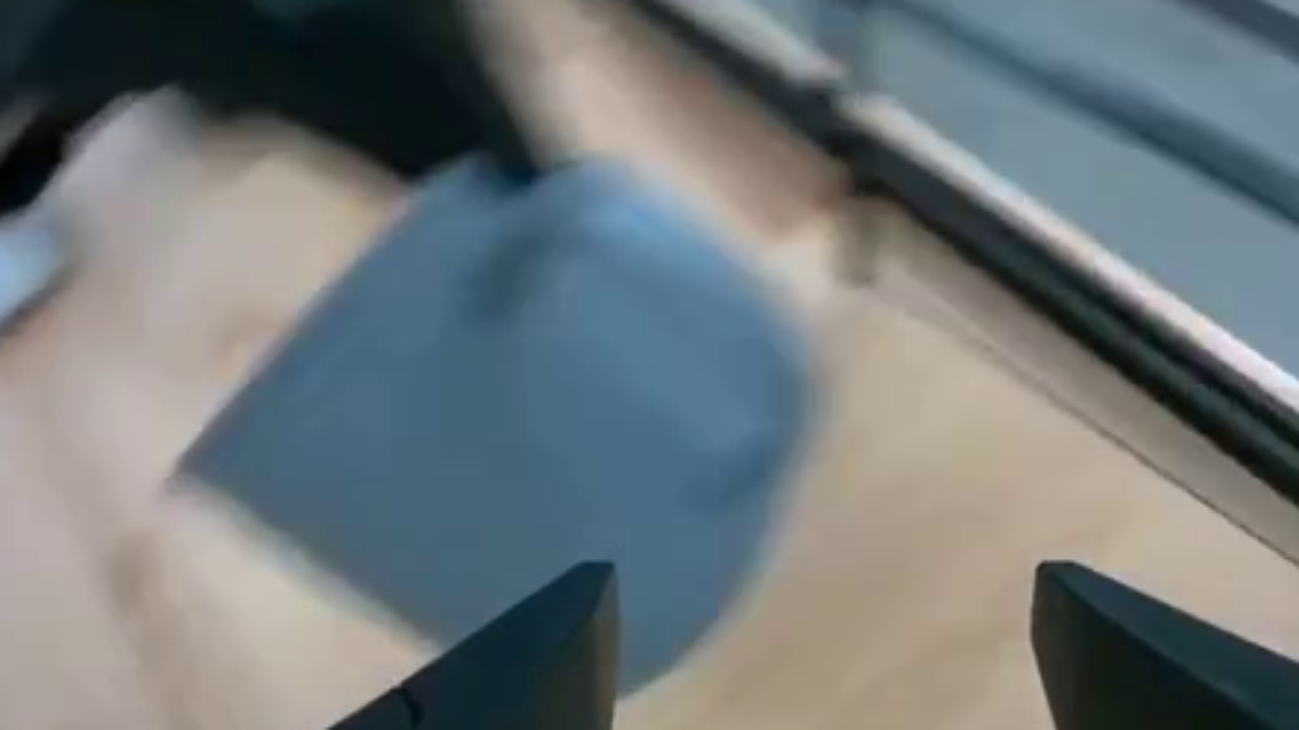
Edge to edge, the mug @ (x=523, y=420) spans 83 mm.
